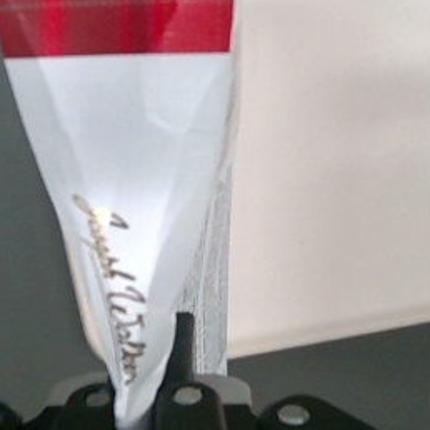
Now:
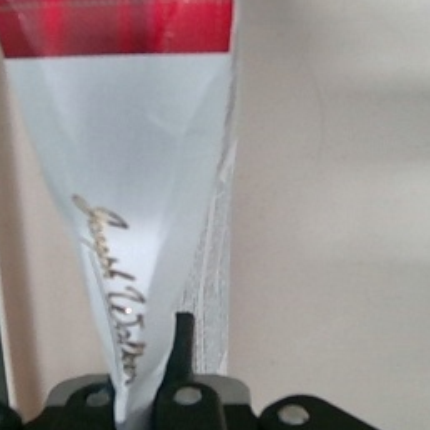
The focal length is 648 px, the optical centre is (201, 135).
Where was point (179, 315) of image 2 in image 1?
on the gripper
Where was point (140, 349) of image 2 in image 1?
moved
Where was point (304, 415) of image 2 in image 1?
on the gripper
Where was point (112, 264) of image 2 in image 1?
moved
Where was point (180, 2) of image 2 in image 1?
moved
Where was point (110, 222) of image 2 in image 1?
moved
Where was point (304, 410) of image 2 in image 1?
on the gripper
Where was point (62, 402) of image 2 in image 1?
on the gripper
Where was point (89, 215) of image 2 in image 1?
moved
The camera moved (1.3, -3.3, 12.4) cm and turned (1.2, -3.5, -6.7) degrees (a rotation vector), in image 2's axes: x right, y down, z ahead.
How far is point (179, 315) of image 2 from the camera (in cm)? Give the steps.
In image 1: it moves with the camera, so can't triangulate
Estimated depth ~ 14.1 cm
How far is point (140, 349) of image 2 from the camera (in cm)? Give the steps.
In image 1: it moved, so can't triangulate
Estimated depth ~ 11.8 cm
